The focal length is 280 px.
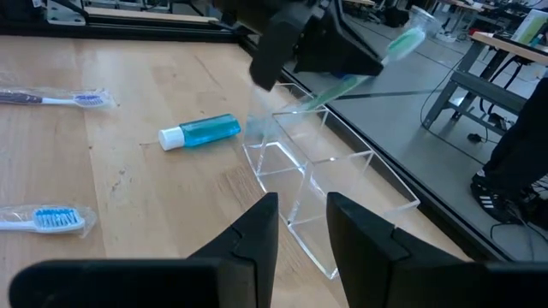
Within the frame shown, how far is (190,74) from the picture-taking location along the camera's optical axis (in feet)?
1.474

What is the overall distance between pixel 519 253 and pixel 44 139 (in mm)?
2081

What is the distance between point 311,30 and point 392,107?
9.149ft

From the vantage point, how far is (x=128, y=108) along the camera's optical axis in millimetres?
343

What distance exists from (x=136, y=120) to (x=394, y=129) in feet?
7.770

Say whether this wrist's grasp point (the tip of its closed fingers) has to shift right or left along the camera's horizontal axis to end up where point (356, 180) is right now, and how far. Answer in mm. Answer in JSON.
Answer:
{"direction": "right", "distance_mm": 87}

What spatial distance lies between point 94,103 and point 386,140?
2155mm

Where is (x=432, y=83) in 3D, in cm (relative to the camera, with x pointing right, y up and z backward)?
(200.3, 91.8, -350.1)

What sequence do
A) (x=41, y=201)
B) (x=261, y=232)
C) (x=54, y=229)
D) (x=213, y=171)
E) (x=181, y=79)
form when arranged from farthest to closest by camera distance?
(x=181, y=79), (x=213, y=171), (x=41, y=201), (x=54, y=229), (x=261, y=232)

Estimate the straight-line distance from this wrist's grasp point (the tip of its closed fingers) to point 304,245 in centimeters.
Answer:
14.7

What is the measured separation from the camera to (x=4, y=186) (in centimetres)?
22.3

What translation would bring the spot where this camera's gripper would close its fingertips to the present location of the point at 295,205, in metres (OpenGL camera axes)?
(0.010, -0.031, -0.166)

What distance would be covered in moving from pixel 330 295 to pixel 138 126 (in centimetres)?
26.8

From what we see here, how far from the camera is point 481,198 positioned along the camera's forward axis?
5.884ft

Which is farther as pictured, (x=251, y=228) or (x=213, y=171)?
(x=213, y=171)

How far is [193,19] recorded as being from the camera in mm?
626

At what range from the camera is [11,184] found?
0.741 ft

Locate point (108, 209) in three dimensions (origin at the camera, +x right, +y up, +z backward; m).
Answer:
(-0.139, -0.045, -0.228)

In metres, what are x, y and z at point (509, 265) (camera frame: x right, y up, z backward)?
(0.030, -0.014, -0.035)

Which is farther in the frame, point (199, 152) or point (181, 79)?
point (181, 79)

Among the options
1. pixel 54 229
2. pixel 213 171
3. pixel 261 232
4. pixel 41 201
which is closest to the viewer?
pixel 261 232

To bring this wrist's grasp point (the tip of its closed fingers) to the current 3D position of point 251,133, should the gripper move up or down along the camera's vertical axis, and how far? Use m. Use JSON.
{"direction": "up", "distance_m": 0.047}

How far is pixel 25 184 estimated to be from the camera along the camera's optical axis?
22.9 centimetres

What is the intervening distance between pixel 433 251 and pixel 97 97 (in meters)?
0.388

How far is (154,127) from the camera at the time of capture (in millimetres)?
324

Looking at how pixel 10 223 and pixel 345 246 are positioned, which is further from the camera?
pixel 10 223

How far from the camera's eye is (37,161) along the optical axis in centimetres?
25.0
